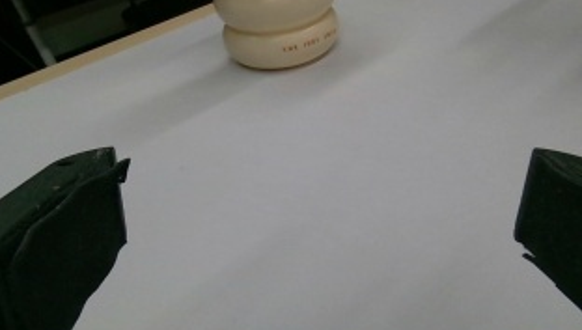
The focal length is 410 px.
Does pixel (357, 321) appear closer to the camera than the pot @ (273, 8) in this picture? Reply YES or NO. YES
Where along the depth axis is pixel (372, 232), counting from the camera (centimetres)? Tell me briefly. From where the picture was taken, pixel (372, 232) is about 20.1 cm away.
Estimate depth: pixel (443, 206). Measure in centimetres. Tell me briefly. The distance from the camera to pixel (443, 206) is 20.8 cm.
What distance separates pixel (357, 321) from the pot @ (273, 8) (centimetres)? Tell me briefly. The vector from pixel (357, 321) to the pot @ (273, 8) has a length of 23.1 cm.
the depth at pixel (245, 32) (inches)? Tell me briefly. From the lens, pixel (245, 32) is about 12.9 in away.
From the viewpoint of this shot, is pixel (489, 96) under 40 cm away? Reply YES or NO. YES
